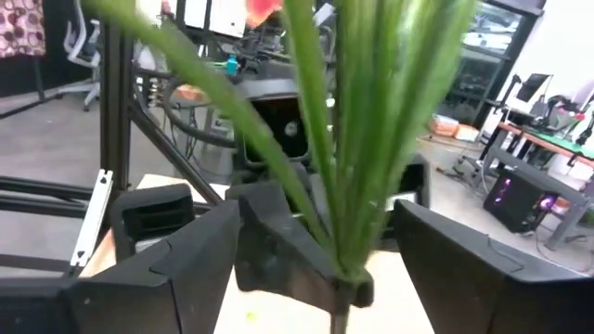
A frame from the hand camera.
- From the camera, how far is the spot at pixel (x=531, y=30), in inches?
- 181.2 in
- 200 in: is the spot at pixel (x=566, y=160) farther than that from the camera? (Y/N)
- N
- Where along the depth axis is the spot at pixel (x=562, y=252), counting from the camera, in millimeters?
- 2702 mm
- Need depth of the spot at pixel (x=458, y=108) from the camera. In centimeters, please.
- 535.5 cm
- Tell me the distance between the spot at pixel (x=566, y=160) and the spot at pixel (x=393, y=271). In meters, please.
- 3.351 m
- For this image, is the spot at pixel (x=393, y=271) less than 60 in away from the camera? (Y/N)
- Y
